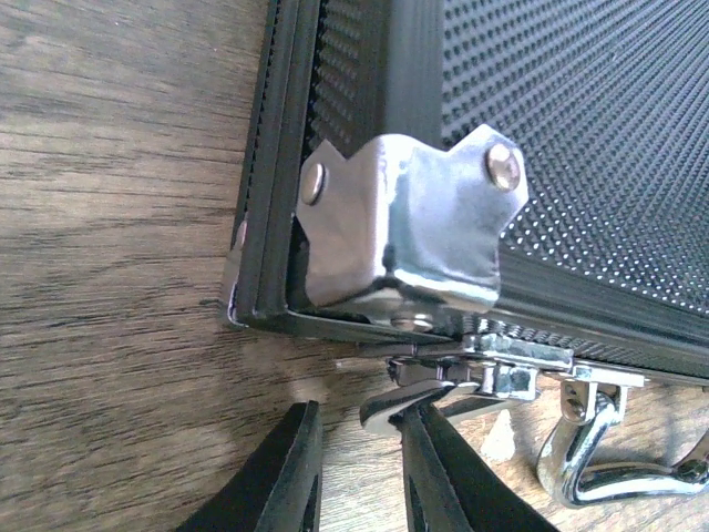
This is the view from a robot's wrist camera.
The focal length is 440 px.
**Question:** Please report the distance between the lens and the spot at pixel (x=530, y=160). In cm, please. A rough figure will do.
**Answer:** Approximately 6 cm

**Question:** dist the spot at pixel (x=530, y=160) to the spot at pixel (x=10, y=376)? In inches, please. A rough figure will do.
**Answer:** Approximately 4 in

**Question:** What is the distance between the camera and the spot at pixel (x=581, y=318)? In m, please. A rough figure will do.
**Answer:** Approximately 0.06 m

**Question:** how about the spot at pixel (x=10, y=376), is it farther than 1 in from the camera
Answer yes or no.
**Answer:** Yes

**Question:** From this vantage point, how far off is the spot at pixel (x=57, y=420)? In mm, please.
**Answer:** Approximately 76 mm

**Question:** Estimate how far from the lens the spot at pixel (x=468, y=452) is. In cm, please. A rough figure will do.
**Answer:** Approximately 7 cm

